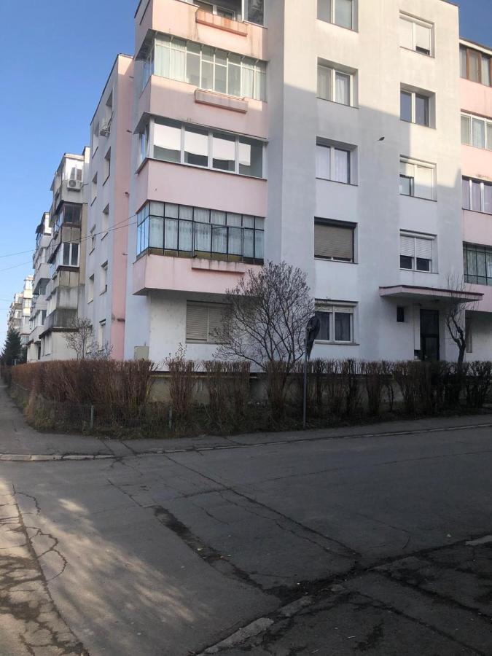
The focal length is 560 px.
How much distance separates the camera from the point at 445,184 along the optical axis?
79.2 ft

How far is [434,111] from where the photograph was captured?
2423 centimetres

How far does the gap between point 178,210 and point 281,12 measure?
869 cm

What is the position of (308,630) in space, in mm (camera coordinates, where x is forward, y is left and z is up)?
(4133, -463, -2238)

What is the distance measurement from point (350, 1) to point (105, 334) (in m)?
17.6

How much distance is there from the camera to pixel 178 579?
5180 mm

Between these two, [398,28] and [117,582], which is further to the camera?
[398,28]

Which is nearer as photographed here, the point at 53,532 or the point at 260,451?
the point at 53,532

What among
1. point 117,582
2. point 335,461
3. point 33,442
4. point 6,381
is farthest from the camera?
point 6,381

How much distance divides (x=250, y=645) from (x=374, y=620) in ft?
3.22

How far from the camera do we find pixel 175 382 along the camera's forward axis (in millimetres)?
15094

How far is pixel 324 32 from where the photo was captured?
71.6 feet

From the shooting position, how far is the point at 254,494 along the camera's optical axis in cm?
849

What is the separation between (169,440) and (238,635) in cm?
1004

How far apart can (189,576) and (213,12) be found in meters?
22.1

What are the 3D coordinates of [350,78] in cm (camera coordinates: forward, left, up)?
(2259, -421, 1008)

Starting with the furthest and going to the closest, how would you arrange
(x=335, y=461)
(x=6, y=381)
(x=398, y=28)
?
(x=6, y=381)
(x=398, y=28)
(x=335, y=461)

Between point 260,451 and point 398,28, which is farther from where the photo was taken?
point 398,28

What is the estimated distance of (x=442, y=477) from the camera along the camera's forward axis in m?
9.41

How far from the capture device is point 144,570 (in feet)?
17.8

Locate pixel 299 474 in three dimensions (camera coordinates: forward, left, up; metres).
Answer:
(9.84, -0.95, -2.58)

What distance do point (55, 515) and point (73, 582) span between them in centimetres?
251

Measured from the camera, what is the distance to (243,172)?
838 inches
